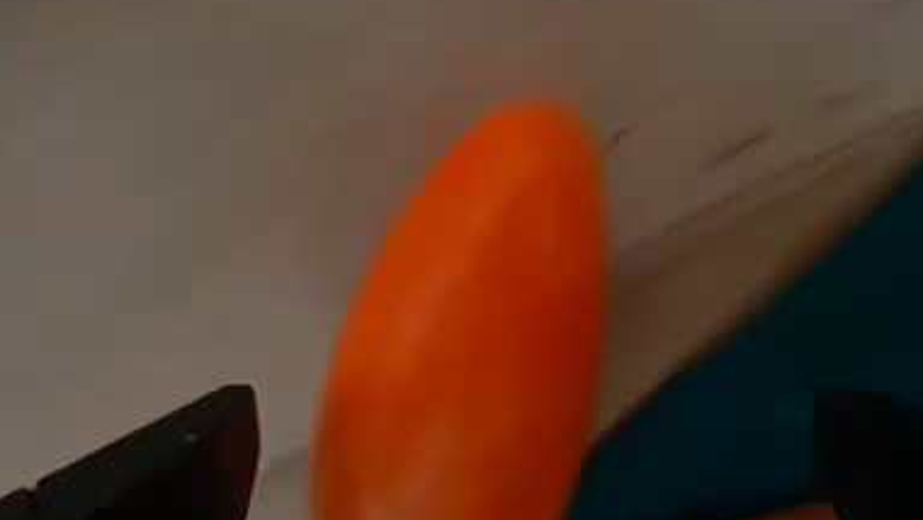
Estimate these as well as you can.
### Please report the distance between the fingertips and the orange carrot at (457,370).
Approximately 0.9 in.

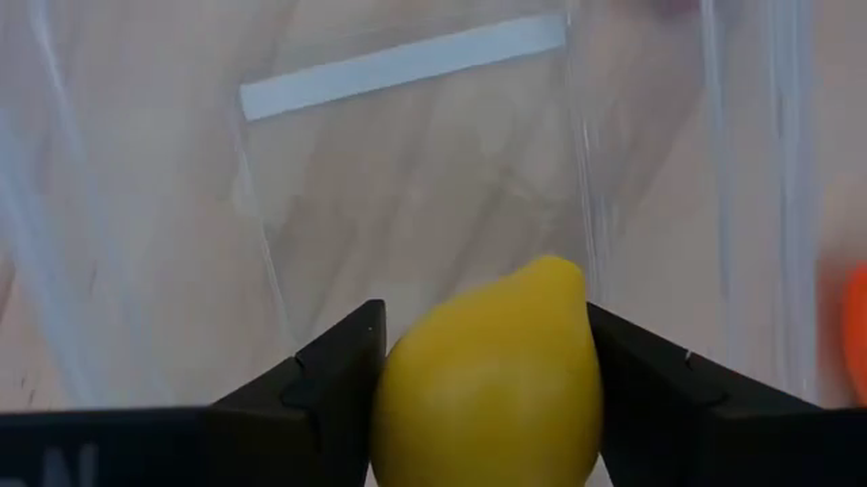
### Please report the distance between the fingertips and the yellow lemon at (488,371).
Approximately 1.5 in.

